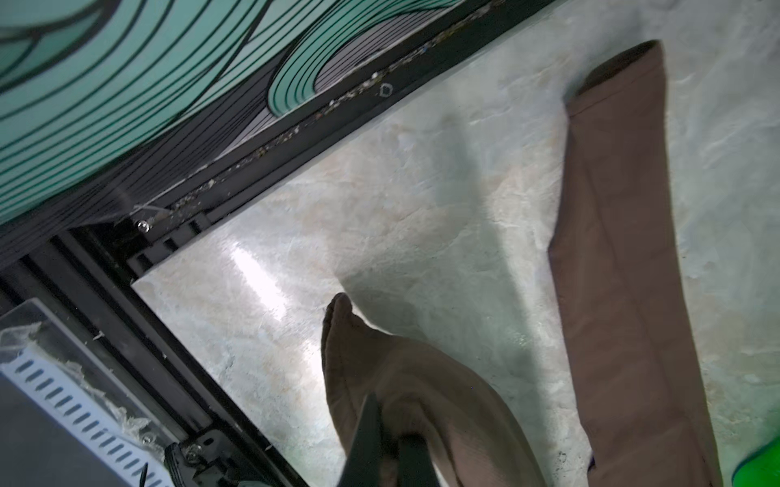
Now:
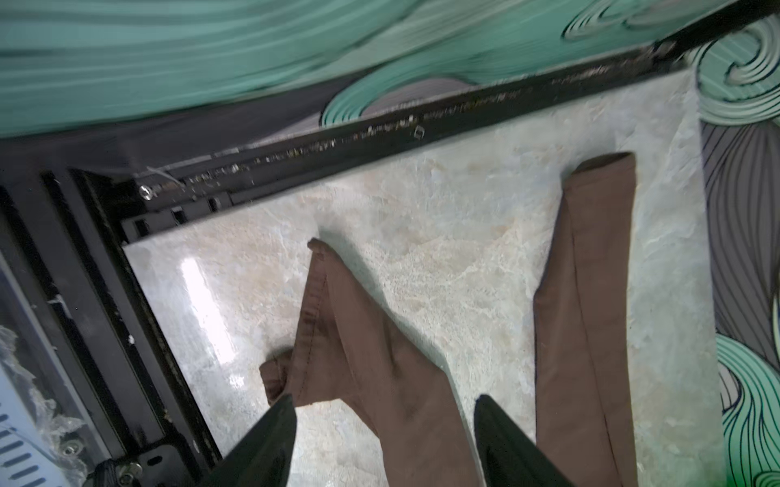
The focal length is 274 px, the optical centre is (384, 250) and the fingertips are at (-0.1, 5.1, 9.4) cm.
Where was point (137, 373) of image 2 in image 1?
[177, 379]
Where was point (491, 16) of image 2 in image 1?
out of view
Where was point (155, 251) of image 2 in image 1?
[156, 282]
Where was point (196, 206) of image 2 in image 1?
[181, 232]
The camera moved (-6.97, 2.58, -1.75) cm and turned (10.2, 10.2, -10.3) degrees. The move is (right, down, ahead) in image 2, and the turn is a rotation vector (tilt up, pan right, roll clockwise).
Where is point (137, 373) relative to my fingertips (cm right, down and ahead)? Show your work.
In image 1: (177, 379)
Lens distortion: small
Corrected for the turn = (177, 379) rotated by (-10.2, -10.2, 10.3) degrees = (23, 420)
Disparity in x = 23 - 137 = -114 px
Pixels from centre = 23 - 384 = -361 px
Depth = (focal length × move right - pixels from centre × move ahead) / disparity = (274 × (-6.97) - (-361) × (-1.75)) / (-114) = (-1909.78 - 631.75) / (-114) = -2541.53 / (-114) = 22.3 cm
Right of the camera ≈ -20.1 cm
Down from the camera ≈ 9.3 cm
From the fingertips = (right, down, depth) - fingertips = (-20.1, 9.3, 22.3) - (-0.1, 5.1, 9.4) = (-20.0, 4.2, 12.9) cm
Would closing now pinch that exact spot? no
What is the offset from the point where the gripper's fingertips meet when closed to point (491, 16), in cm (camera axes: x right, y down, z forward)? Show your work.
In image 1: out of view, so can't triangulate
Depth ≈ 19.4 cm
Right of the camera ≈ 7.6 cm
Down from the camera ≈ -15.6 cm
From the fingertips = (right, down, depth) - fingertips = (7.6, -15.6, 19.4) - (-0.1, 5.1, 9.4) = (7.7, -20.7, 10.0) cm
Would closing now pinch that exact spot? no
